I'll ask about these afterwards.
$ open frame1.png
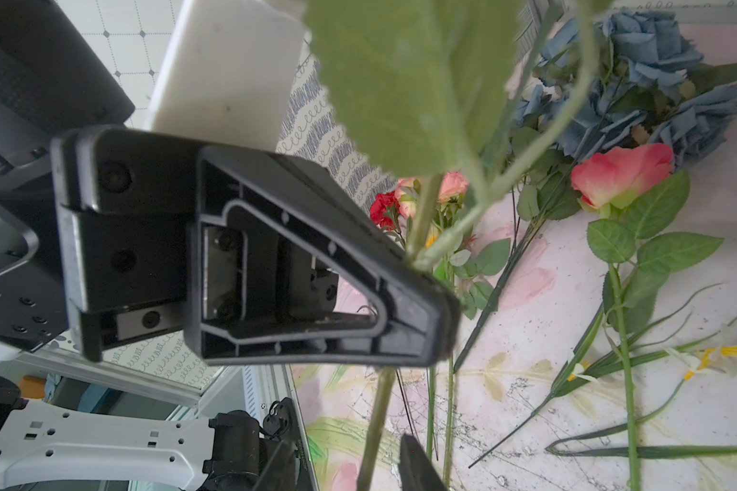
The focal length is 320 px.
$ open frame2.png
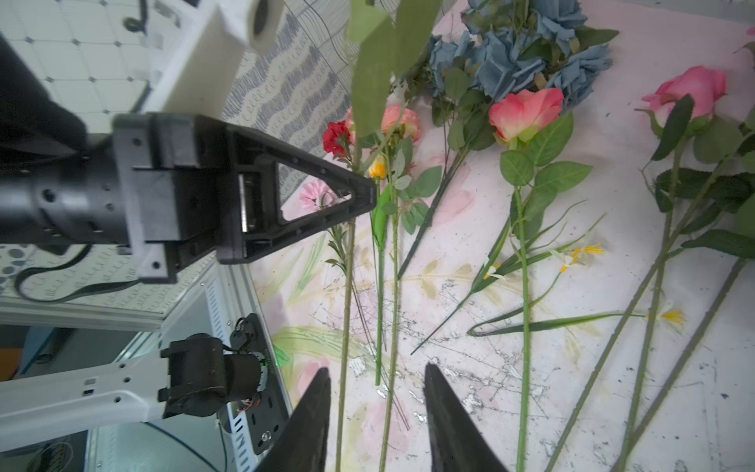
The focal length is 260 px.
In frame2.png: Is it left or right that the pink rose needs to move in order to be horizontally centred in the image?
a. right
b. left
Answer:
b.
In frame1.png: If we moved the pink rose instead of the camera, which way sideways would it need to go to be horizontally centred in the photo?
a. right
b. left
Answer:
b.
